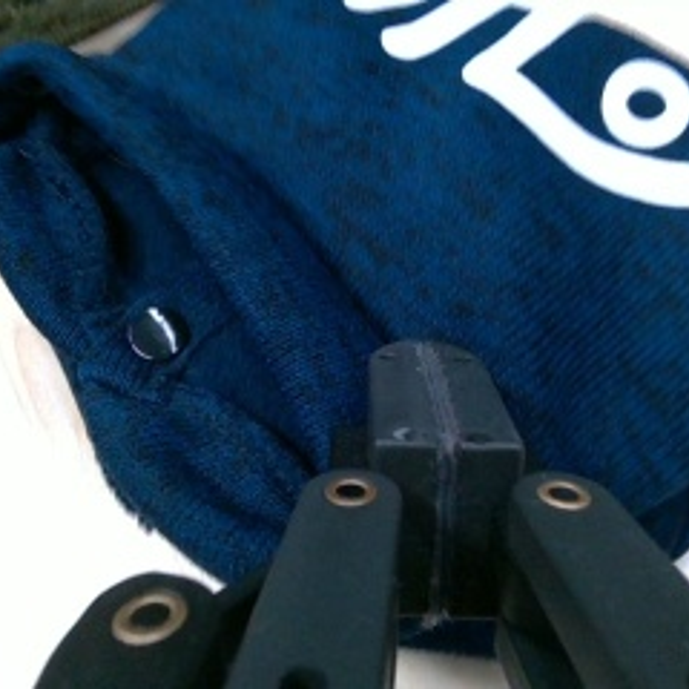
1. quick one: in the image, would the button go down or up to get to the cloth at pixel (334, 176)?
(A) down
(B) up
(B)
2. Would the button be too wide for fingers opened to 1 inch?
(A) Yes
(B) No
(B)
3. The button: which way does the cloth at pixel (334, 176) have to move to get there, right or left?
(A) left
(B) right
(A)
